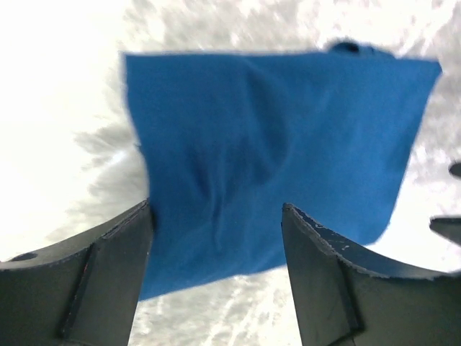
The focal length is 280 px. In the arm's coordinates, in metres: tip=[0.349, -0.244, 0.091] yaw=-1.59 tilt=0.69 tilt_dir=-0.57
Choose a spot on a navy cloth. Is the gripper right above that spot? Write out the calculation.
Navy cloth: pixel (245, 135)
Going straight down, the gripper lands at: (192, 180)
Error right in the picture ≈ 0.038 m
Error up in the picture ≈ 0.029 m
Picture right, in the arm's axes = (cos(yaw), sin(yaw)) = (cos(-1.59), sin(-1.59)) = (-0.019, -1.000)
Picture up, in the arm's axes = (-sin(yaw), cos(yaw)) = (1.000, -0.019)
Move = error right * picture right + error up * picture up = 0.038 * (-0.019, -1.000) + 0.029 * (1.000, -0.019) = (0.028, -0.039) m
Target = tip + move = (0.349, -0.244) + (0.028, -0.039) = (0.377, -0.283) m
Distance to move = sqrt(0.028^2 + (-0.039)^2) = 0.048 m
Lined up (within 0.02 m)? 0.048 >= 0.02, so no
